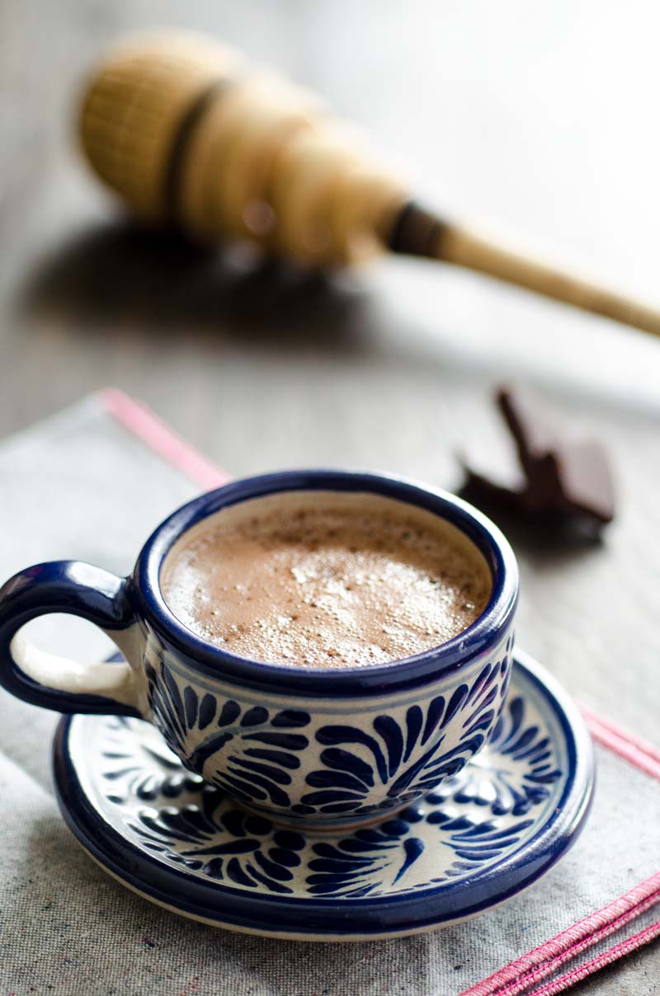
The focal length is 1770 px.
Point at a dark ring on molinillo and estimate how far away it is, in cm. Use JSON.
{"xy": [185, 143], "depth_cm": 78.2}
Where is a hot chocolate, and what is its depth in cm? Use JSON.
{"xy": [325, 580], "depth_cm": 45.6}
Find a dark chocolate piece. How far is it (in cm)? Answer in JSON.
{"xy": [549, 469], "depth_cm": 59.6}
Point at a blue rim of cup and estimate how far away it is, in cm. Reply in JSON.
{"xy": [320, 675], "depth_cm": 39.9}
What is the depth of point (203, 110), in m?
0.78
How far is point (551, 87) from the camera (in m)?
1.01
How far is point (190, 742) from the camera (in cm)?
42.3
